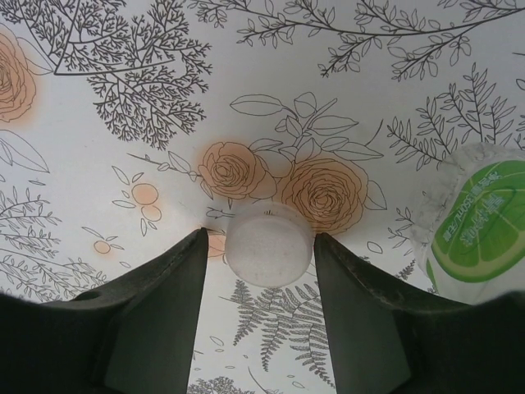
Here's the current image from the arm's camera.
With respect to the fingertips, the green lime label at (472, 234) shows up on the right side of the frame.
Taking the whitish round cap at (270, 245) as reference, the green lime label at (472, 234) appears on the right side in the photo.
